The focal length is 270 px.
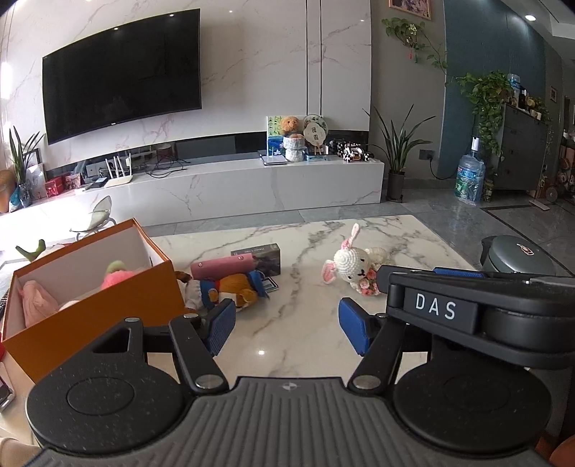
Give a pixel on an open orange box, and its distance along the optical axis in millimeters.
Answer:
[101,298], 277 millimeters

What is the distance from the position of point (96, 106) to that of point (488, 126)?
3162 mm

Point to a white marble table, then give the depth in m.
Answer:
[306,323], 0.400 m

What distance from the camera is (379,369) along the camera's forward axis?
66 mm

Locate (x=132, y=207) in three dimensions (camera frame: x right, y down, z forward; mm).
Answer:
(-995, -210, 1498)

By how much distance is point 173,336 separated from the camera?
0.08 metres

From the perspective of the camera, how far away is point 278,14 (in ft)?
4.29

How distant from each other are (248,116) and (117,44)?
1.06 metres

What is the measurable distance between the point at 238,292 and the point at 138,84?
1.61m

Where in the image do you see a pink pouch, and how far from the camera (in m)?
(221, 268), 0.412 m

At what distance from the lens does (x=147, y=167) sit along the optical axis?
161.0cm

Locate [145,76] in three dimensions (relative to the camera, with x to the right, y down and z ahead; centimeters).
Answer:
(-88.0, -100.8, 124.9)

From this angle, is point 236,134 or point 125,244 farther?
point 236,134

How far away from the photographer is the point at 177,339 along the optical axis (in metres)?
0.08

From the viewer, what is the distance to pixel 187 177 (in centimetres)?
150.4

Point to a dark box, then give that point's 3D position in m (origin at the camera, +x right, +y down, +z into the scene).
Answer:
[261, 255], at (-0.049, 0.027, 0.475)

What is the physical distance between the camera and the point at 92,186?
57.02 inches

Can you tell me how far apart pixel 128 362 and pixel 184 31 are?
179.6 centimetres

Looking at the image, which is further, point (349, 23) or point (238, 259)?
point (349, 23)

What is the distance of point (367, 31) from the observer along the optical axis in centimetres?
145.3

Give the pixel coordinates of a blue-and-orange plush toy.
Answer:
[232,289]

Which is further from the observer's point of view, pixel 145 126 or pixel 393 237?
pixel 145 126
